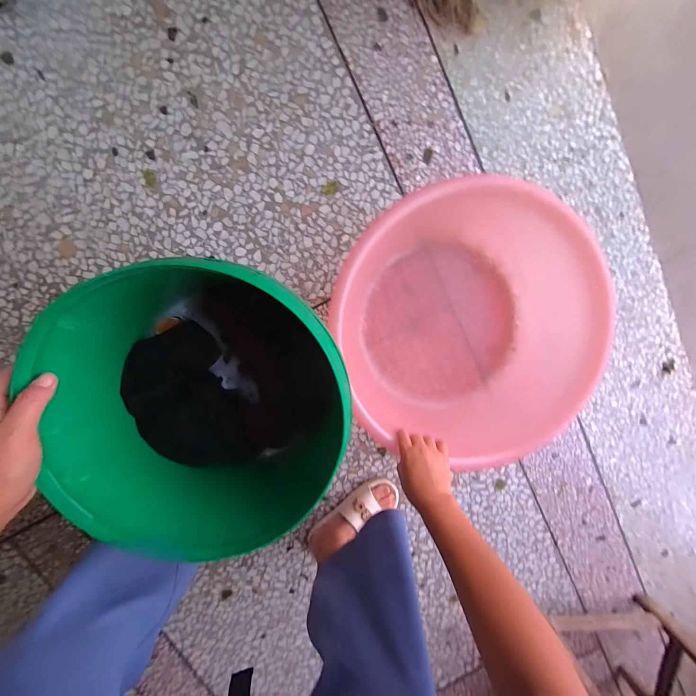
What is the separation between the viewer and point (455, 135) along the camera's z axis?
0.626 meters

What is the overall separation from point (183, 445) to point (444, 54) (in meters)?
0.865

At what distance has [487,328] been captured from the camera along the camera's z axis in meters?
0.698

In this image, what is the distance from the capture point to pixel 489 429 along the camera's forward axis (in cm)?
65.9

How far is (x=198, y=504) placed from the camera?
0.371 m

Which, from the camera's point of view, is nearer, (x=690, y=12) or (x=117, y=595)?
(x=117, y=595)

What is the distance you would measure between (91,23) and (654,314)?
1.335 metres

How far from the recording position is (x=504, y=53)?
0.615 m

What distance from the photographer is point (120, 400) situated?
1.288 ft

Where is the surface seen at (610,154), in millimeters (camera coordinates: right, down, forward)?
(594, -438, 669)

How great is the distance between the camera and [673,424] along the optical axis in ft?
2.459

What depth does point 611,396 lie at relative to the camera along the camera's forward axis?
738mm

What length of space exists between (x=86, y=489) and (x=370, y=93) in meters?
0.792

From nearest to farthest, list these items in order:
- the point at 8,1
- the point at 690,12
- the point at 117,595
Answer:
the point at 117,595 < the point at 8,1 < the point at 690,12

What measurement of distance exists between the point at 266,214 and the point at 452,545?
650 millimetres

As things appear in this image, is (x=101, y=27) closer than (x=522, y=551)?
Yes

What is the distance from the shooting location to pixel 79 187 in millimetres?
570

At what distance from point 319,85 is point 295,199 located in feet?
0.725

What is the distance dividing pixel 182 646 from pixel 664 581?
4.285 ft

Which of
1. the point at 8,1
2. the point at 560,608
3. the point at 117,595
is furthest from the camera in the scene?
the point at 560,608

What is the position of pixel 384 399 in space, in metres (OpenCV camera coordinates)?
(0.081, 0.116, 0.666)

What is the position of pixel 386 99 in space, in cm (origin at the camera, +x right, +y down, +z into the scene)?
(7.8, -50.5, 60.2)

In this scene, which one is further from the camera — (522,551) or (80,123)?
(522,551)
